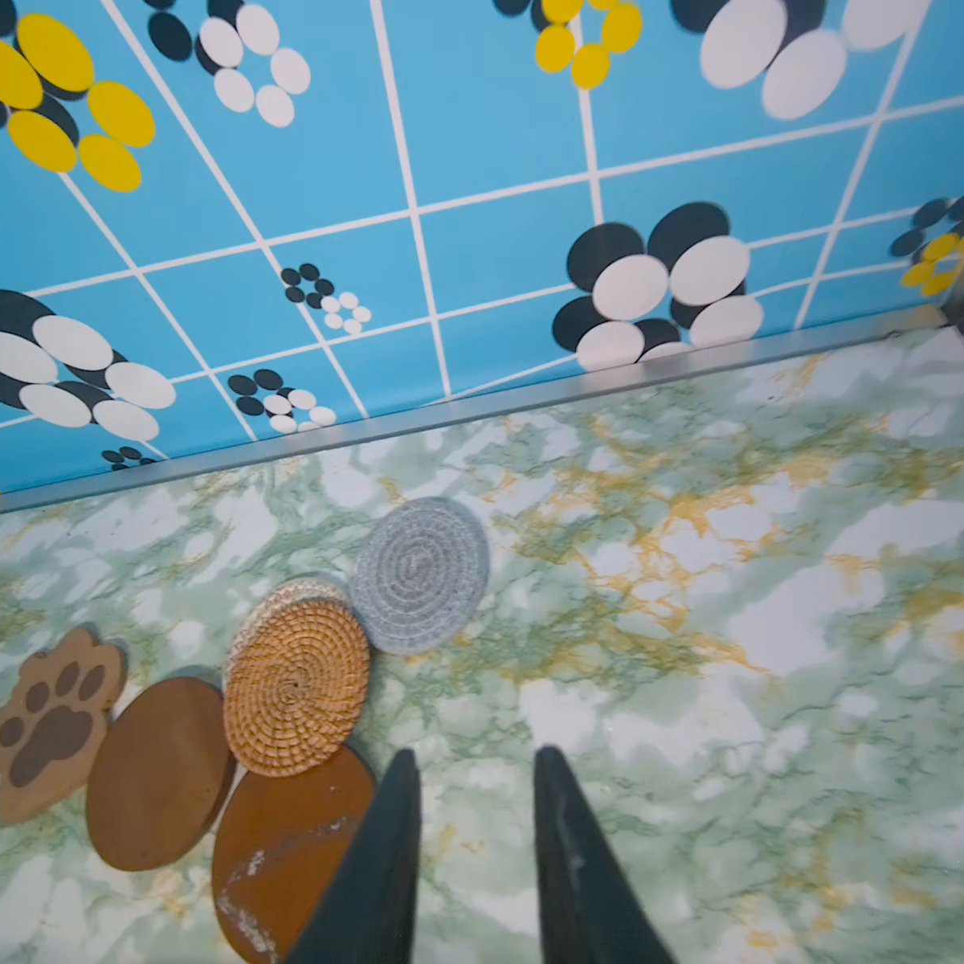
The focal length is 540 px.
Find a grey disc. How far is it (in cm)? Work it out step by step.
Position in the image: (422, 575)
Opposite edges: (365, 630), (477, 517)
Size in pixels = √((477 − 365)² + (630 − 517)²) = 159 px
Real size ≈ 11.0 cm
Distance from the camera = focal length × real size ÷ size in pixels = 540 × 11.0 ÷ 159 = 37.4 cm
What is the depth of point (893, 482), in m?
0.34
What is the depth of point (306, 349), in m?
0.45
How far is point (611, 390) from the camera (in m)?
0.44
